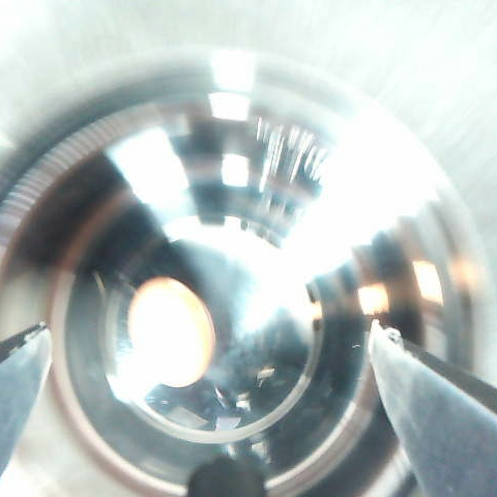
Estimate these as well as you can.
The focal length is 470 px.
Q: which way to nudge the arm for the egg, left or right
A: Left
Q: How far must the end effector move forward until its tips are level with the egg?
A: 14 cm
